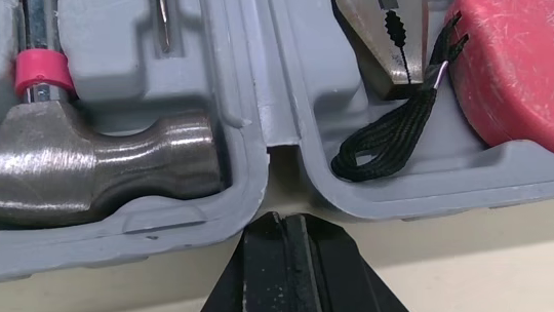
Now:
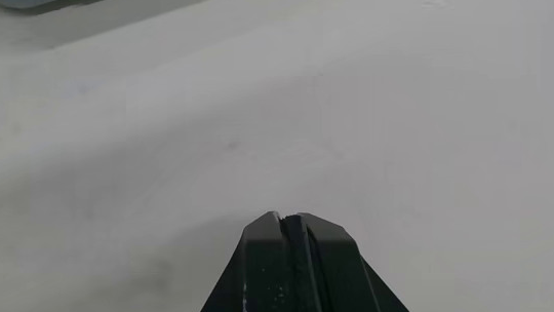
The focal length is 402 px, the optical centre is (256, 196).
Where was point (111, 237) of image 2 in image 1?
out of view
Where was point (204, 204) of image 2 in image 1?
out of view
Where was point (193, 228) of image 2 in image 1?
out of view
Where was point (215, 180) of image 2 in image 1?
out of view
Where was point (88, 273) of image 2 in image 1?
out of view
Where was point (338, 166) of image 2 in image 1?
out of view
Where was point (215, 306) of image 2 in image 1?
on the gripper
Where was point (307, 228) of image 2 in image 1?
on the gripper
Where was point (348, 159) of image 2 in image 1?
out of view
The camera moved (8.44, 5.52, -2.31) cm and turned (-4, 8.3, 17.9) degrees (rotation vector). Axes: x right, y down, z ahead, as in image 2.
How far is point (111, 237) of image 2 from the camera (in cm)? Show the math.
Match in image 1: out of view, so can't triangulate
Depth ~ 11.5 cm
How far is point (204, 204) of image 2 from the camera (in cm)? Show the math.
Match in image 1: out of view, so can't triangulate
Depth ~ 12.1 cm
